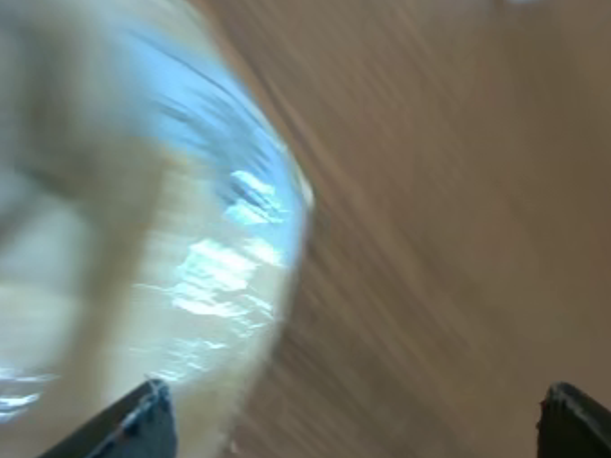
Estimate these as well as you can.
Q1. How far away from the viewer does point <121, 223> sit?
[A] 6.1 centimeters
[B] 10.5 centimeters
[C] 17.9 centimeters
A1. C

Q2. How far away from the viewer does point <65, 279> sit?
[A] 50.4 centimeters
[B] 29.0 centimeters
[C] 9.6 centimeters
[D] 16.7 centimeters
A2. D

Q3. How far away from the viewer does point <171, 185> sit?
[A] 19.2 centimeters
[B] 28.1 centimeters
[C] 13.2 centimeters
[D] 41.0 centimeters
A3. A

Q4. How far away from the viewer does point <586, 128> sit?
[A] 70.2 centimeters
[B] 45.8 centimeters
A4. B

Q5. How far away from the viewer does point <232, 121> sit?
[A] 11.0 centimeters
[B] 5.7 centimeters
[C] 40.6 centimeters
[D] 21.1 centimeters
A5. D

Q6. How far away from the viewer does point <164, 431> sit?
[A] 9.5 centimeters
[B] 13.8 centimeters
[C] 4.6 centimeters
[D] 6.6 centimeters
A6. A

